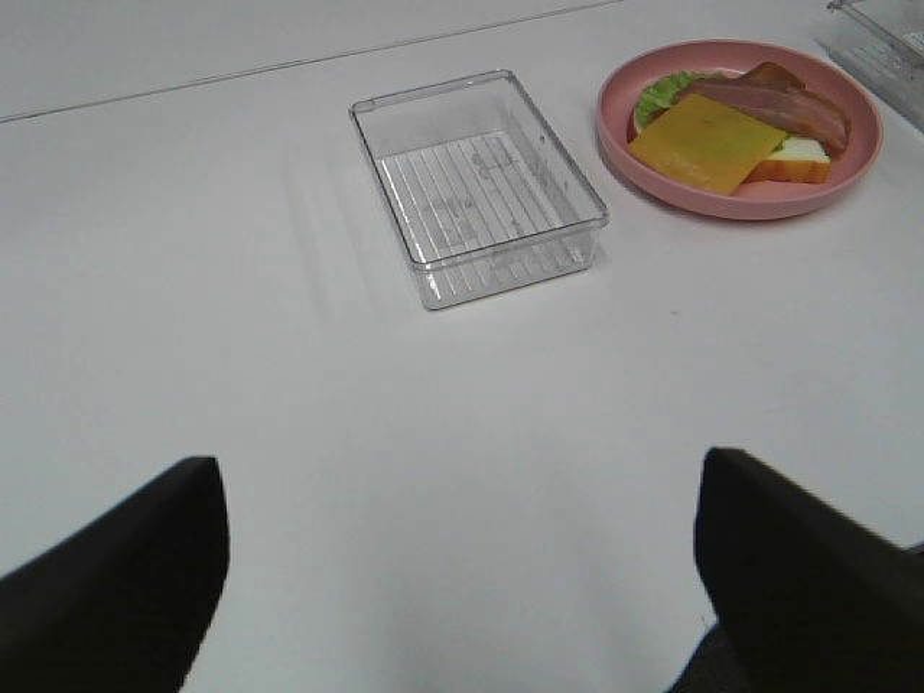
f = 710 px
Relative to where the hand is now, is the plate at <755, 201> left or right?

right

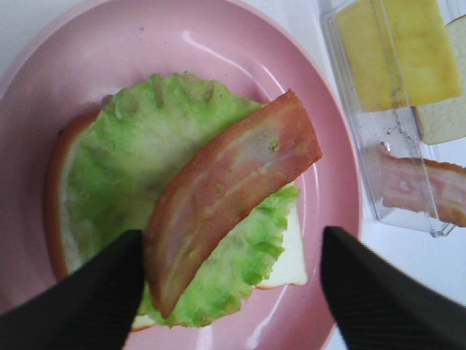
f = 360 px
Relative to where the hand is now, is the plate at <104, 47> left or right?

left

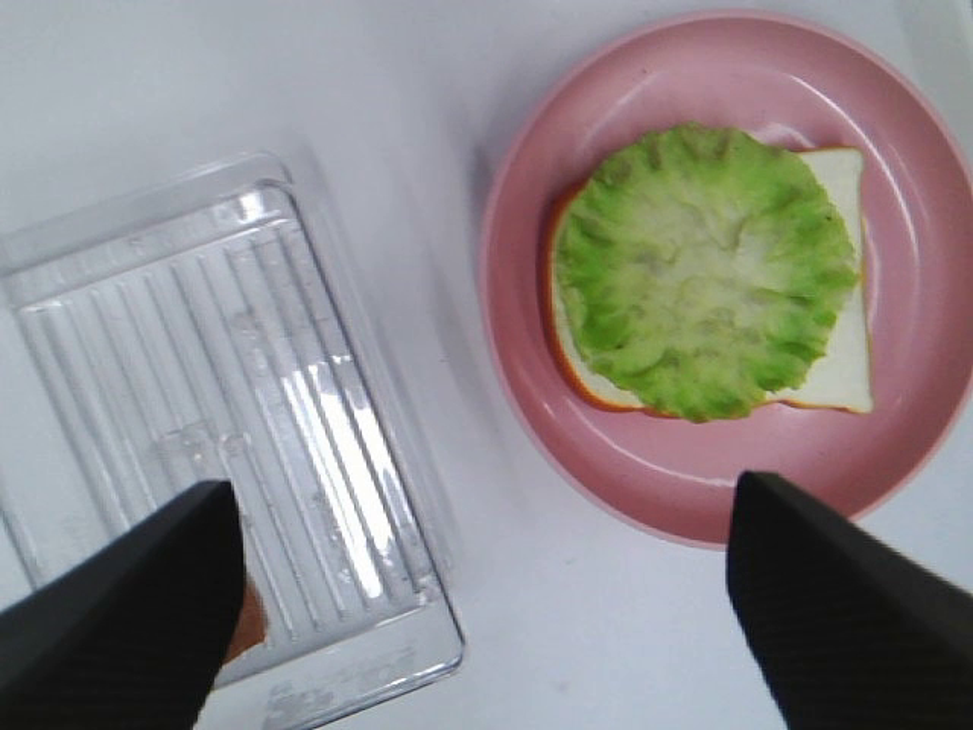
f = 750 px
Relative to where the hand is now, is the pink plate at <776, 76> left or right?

right

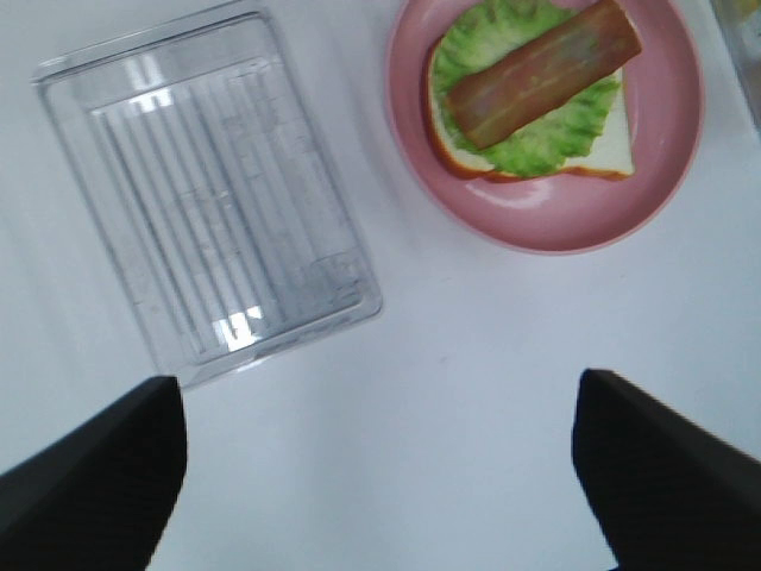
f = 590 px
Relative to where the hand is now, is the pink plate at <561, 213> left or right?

right

